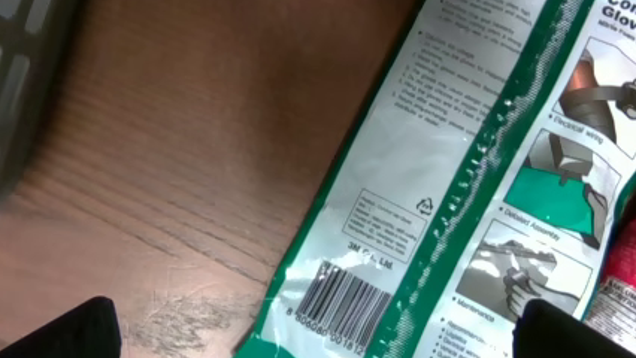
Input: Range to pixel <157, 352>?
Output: About 0.234 meters
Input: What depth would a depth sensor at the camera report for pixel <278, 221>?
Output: About 0.235 meters
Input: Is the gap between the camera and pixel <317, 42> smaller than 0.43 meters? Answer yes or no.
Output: Yes
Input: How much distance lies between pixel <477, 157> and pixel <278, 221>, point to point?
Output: About 0.097 meters
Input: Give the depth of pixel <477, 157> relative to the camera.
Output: About 0.223 meters
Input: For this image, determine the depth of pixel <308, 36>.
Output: About 0.232 meters
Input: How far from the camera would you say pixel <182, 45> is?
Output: About 0.229 meters
